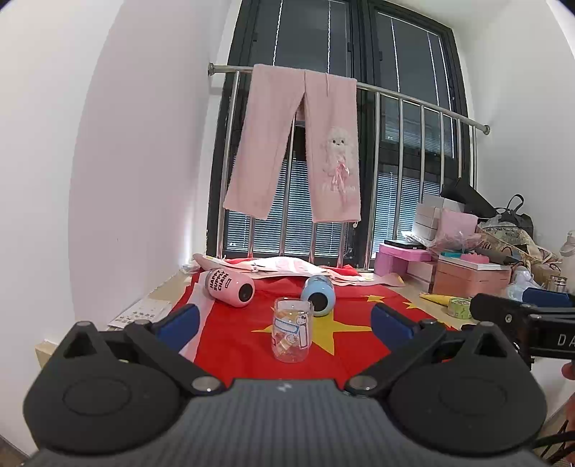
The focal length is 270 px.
Horizontal move in the image needed to bring the pink cup at 230,291 to the blue cup at 318,295: right.
Given the location of the pink cup at 230,291, the move that brings the red flag cloth at 251,341 there in camera terms is 0.068 metres left, 0.064 metres up and 0.150 metres forward.
